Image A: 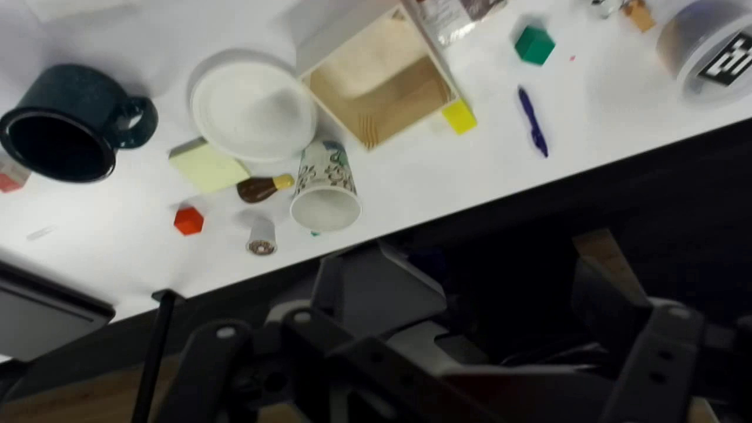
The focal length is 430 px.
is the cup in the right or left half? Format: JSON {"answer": "left"}
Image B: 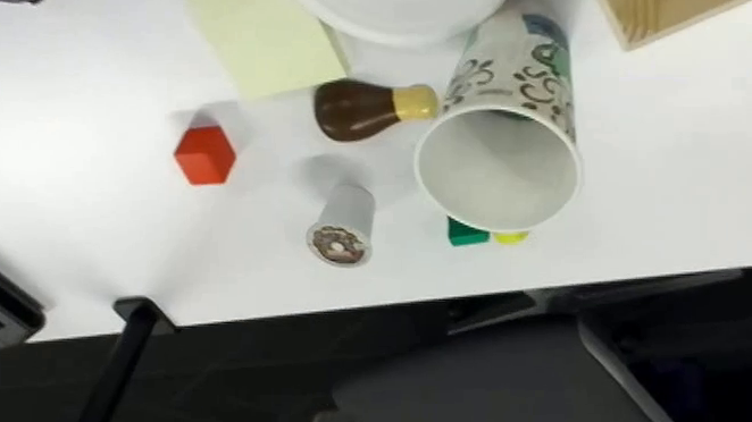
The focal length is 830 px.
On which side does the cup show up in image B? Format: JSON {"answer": "right"}
